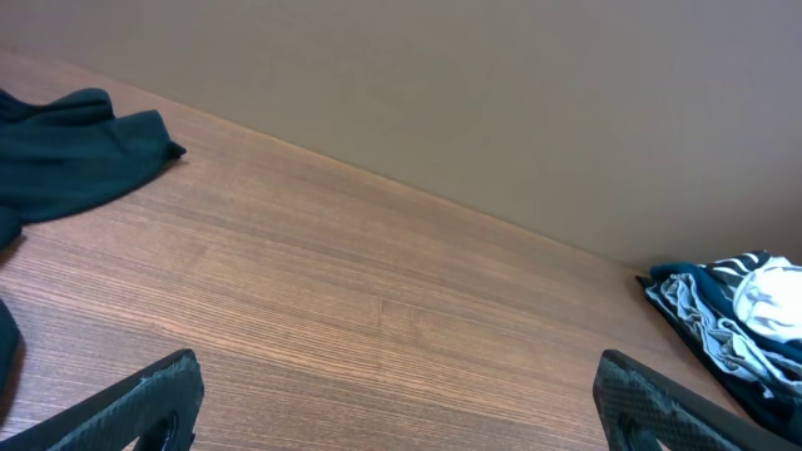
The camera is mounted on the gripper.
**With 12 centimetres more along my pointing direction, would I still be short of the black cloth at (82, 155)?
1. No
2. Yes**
2. Yes

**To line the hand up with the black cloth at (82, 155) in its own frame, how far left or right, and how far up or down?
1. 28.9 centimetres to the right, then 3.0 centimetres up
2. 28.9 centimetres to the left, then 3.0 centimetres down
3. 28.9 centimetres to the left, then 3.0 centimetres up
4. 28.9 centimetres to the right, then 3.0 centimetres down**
2. 28.9 centimetres to the left, then 3.0 centimetres down

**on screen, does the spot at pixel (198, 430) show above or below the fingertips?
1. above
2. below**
2. below

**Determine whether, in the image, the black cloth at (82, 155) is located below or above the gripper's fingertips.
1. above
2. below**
1. above

